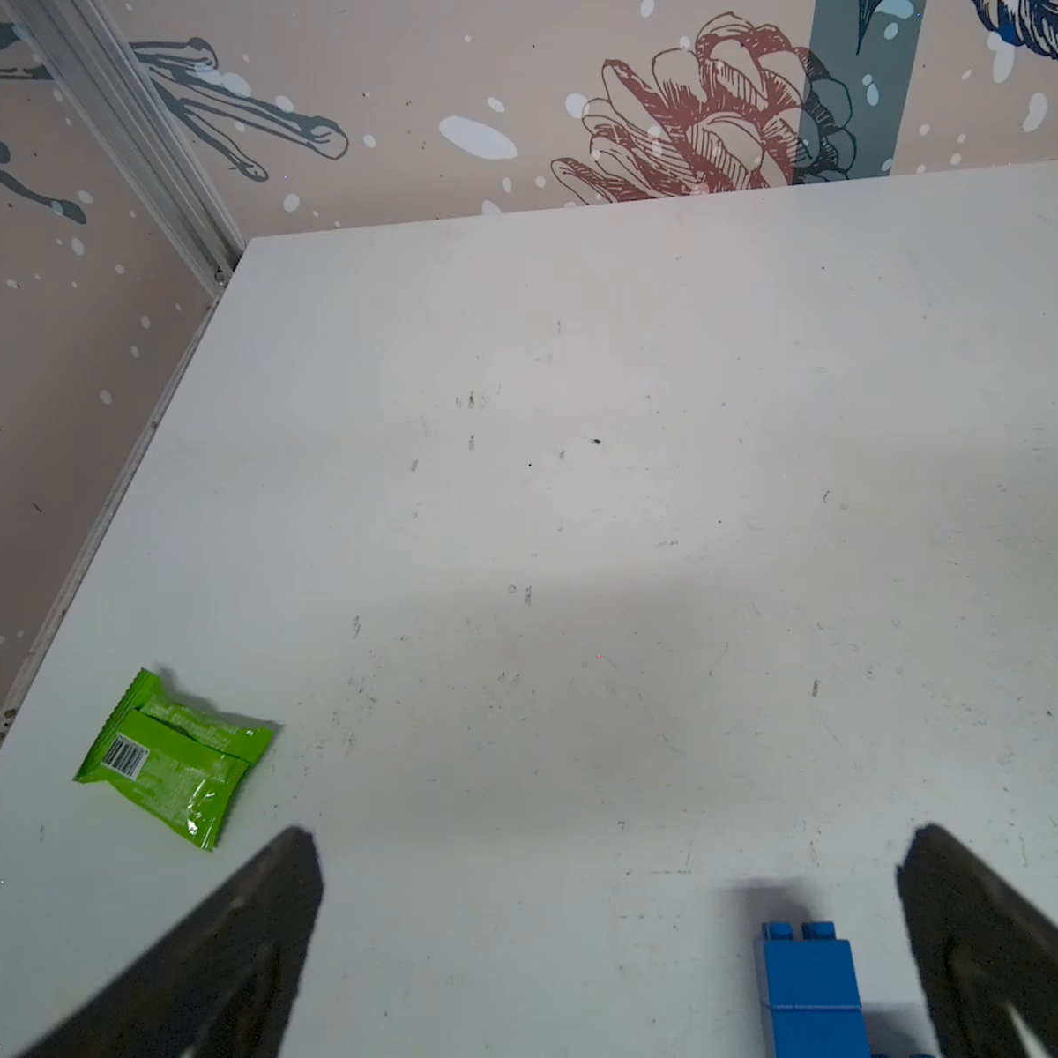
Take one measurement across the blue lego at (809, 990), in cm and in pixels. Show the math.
Real span ≈ 3.4 cm
Edges: (760, 996), (856, 986)
Apparent span = sqrt((856 - 760)^2 + (996 - 986)^2) = 97 px
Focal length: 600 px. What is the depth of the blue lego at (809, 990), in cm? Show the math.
Depth = focal length * real span / apparent span = 600 * 3.4 / 97 = 21.0 cm
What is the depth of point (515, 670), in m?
0.32
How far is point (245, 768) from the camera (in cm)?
29.0
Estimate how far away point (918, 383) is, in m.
0.39
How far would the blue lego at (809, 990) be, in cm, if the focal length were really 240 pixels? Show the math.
Depth = focal length * real span / apparent span = 240 * 3.4 / 97 = 8.4 cm
